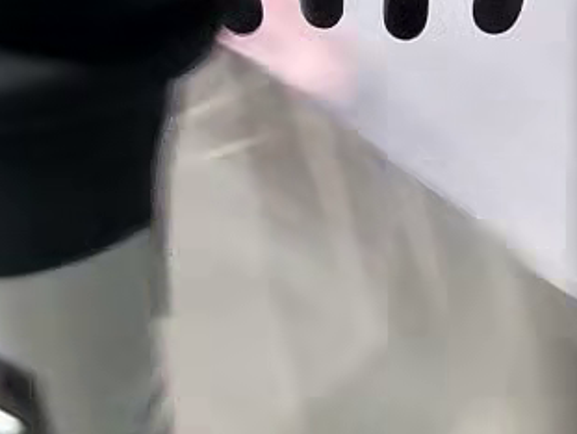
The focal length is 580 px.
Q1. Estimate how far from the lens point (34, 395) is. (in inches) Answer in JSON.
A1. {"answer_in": 4.9}

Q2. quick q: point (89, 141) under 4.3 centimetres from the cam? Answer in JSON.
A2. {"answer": false}

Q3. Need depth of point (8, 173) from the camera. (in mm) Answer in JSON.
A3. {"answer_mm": 65}

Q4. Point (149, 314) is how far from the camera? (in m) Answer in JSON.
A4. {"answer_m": 0.132}

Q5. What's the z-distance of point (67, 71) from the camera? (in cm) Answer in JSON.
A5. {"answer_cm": 6.0}

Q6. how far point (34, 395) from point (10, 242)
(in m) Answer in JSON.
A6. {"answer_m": 0.057}

